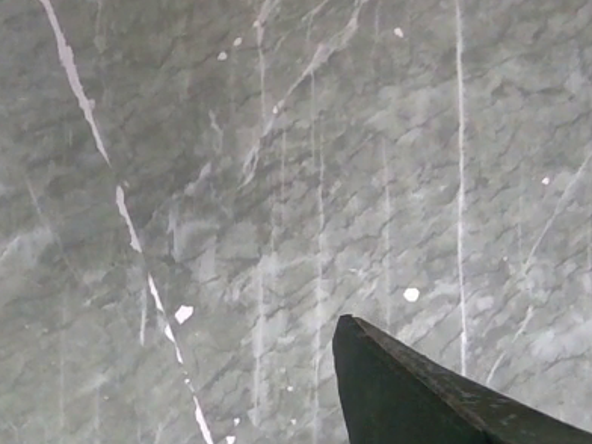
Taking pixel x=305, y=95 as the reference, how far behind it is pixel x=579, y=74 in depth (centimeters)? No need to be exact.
6 centimeters

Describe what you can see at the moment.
I'm looking at a grey, marble-like surface with pale streaks and small white flecks. A dark, tapered shape, probably part of my gripper, comes in at the bottom right. I don't see any separate objects lying on the surface.

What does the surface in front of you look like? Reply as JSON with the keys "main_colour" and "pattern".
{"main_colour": "grey", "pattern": "marble-like, with pale veins and white flecks"}

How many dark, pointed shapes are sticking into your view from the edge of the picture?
There is one, at the bottom right.

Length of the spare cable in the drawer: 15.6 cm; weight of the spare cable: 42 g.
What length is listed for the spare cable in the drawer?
15.6 cm

